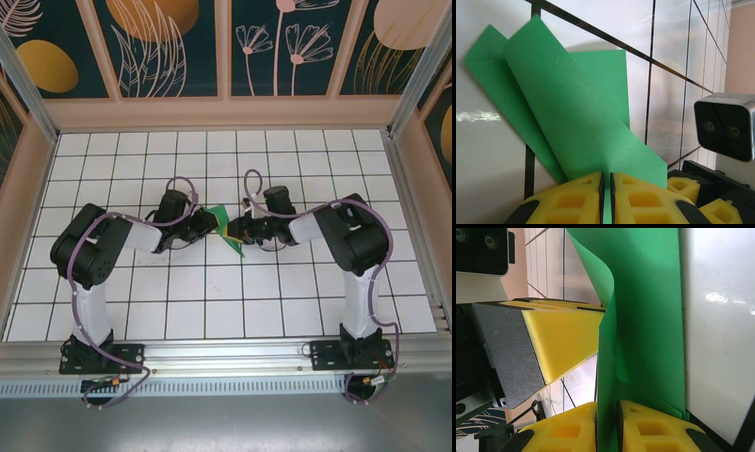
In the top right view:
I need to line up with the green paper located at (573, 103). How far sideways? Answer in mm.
14 mm left.
